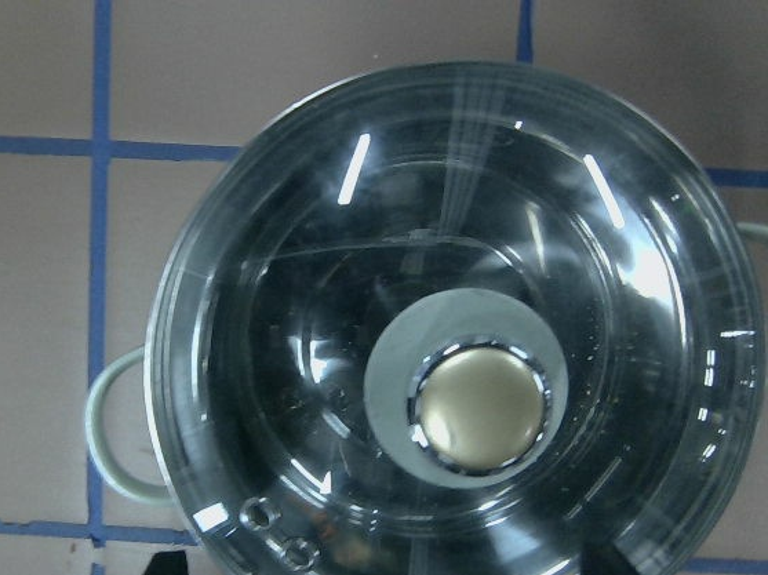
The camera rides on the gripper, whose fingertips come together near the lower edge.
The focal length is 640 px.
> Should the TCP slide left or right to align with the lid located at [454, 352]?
right
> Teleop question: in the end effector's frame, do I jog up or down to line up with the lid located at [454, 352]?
up
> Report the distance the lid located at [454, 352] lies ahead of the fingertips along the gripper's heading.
0.036m
